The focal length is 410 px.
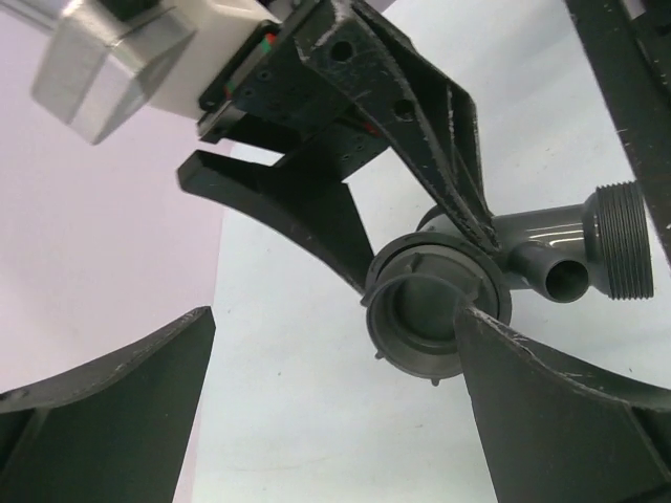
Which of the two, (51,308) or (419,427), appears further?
(51,308)

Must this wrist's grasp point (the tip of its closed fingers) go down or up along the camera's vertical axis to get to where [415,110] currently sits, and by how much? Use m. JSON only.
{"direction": "up", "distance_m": 0.073}

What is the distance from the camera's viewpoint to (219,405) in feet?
2.26

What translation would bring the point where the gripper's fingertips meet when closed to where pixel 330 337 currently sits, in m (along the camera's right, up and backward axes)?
(-0.009, -0.091, -0.389)

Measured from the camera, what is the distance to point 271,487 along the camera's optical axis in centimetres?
53.9

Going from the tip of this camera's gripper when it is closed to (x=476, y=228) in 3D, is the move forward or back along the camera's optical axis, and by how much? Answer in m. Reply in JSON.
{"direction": "forward", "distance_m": 0.031}

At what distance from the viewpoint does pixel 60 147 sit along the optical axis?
70.7 centimetres

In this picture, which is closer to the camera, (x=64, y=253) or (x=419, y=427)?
(x=419, y=427)

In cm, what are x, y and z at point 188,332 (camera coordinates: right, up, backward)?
(-4.5, -2.3, -12.2)

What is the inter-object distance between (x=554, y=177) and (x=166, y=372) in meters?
0.38

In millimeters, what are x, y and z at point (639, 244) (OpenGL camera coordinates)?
(134, 5, -181)

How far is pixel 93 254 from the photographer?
688mm

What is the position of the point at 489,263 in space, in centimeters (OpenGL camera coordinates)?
(6.7, -0.4, -18.3)

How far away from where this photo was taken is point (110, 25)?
0.377 ft

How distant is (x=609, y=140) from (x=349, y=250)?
0.28 meters

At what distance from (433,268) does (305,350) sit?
41.8cm

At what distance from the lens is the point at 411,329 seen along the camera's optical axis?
0.20 metres

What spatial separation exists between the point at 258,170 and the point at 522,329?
0.926 feet

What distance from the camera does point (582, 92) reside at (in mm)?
385

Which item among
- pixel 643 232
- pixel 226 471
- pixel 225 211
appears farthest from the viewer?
pixel 225 211

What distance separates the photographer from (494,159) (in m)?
0.43

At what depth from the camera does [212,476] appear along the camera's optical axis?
25.24 inches

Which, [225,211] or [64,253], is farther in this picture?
[225,211]

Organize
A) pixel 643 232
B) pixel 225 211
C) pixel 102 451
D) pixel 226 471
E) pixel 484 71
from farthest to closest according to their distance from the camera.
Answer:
1. pixel 225 211
2. pixel 226 471
3. pixel 484 71
4. pixel 643 232
5. pixel 102 451

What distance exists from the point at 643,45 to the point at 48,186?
81.7 cm

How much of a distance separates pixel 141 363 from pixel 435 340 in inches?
5.46

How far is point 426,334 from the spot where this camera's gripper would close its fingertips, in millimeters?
68
